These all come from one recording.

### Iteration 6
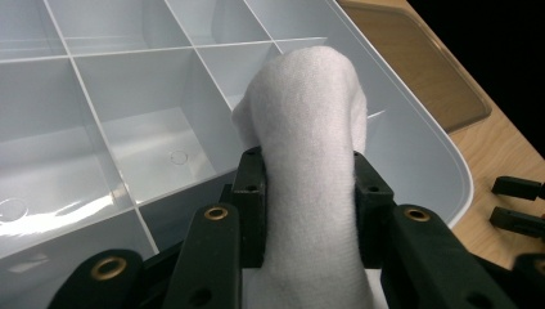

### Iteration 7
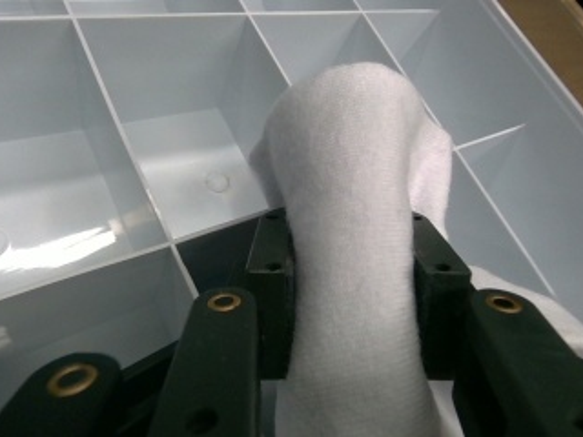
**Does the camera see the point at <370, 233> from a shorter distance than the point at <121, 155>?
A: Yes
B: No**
A

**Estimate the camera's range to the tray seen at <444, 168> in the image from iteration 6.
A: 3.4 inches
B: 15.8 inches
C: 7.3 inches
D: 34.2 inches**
C

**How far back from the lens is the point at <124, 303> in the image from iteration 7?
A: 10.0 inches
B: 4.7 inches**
B

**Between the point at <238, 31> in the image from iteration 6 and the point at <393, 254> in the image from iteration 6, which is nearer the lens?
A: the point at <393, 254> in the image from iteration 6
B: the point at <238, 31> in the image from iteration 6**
A

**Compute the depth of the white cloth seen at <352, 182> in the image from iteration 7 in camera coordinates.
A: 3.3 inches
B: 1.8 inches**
A

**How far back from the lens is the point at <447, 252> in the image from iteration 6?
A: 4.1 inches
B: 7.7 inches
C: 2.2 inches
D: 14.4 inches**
C

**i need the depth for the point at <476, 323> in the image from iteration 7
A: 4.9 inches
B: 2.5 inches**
B

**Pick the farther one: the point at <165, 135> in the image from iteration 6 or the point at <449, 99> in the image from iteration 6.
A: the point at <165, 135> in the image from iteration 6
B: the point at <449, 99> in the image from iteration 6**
B

